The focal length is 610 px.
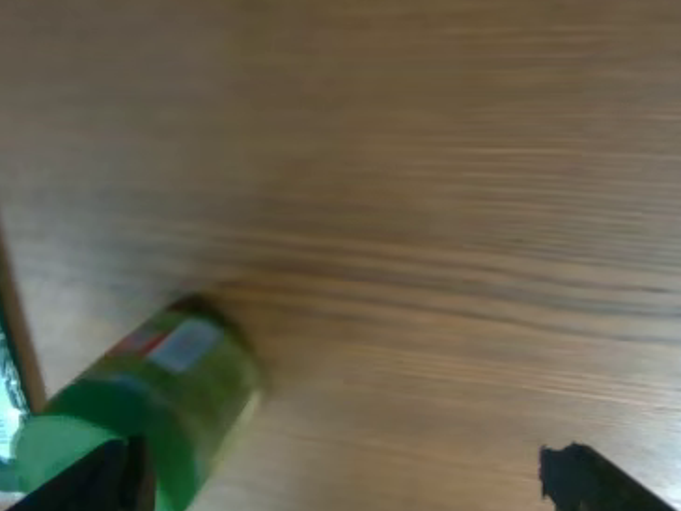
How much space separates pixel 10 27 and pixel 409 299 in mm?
201

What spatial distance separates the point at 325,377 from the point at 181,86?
137 millimetres

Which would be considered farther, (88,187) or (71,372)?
(71,372)

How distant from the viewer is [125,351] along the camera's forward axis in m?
0.240

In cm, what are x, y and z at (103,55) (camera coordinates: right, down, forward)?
(-9.6, -8.1, 24.3)

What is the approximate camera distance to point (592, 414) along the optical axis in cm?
23.7

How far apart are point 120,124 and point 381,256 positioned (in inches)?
4.82

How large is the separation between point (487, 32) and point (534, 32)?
0.048 ft

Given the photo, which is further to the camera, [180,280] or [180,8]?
[180,280]

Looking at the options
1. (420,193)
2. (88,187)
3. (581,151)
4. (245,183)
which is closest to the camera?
(581,151)

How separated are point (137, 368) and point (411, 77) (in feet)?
0.483

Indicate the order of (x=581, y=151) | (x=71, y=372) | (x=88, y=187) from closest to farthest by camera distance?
(x=581, y=151) < (x=88, y=187) < (x=71, y=372)

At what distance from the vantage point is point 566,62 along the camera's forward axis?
0.636ft

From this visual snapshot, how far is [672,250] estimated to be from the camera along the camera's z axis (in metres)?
0.205

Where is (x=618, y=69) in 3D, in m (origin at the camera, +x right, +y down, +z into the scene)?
(0.088, -0.058, 0.190)

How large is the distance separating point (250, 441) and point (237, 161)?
14.1 cm

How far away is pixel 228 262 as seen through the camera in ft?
0.860

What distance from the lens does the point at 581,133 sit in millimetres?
200

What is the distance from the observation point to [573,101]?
197 millimetres

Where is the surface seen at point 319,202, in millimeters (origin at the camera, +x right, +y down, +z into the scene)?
(-8, -21, 238)

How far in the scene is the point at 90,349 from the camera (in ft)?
1.011

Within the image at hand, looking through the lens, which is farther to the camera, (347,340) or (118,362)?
(347,340)

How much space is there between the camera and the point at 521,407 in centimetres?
24.6
